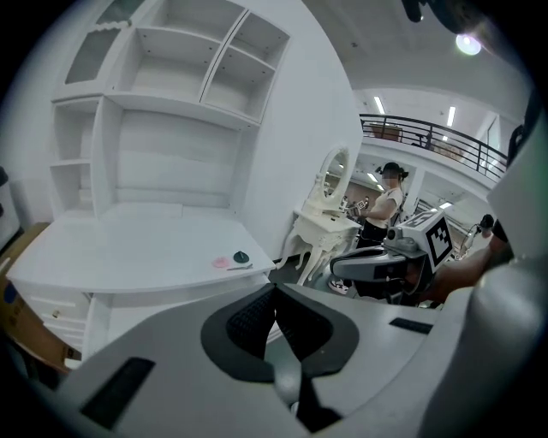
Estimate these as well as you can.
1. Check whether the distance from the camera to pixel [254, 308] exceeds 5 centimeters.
Yes.
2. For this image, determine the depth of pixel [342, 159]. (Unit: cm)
About 146.0 centimeters.
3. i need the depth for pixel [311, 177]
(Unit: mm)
About 1272 millimeters.
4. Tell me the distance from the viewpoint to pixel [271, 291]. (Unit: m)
About 0.094 meters.
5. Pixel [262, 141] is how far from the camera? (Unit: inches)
About 32.5 inches.
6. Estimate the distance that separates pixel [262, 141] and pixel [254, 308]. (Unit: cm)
About 96.9 centimeters.
